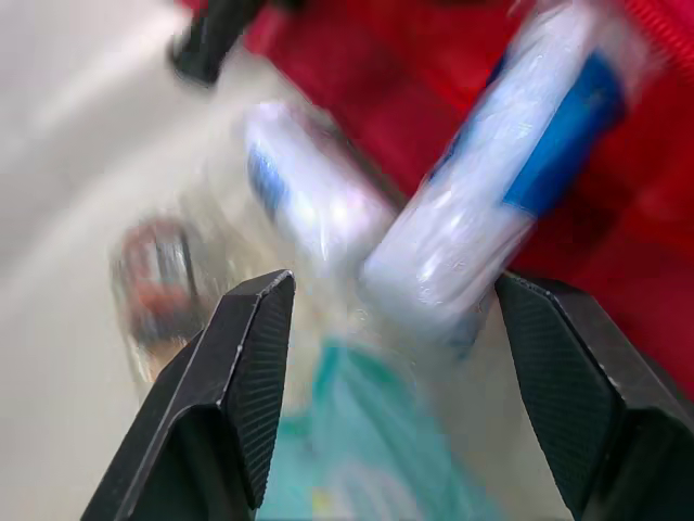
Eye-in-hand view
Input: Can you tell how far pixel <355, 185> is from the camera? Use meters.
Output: Roughly 0.120 m.
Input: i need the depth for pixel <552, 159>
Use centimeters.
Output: Roughly 8.8 cm.
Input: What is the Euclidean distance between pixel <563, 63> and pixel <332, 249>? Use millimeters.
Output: Roughly 66 mm.
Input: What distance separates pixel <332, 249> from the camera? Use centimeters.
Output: Roughly 10.8 cm.
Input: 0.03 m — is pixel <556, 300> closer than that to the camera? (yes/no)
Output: No.
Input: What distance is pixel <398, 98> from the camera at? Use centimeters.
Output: Roughly 14.6 cm.
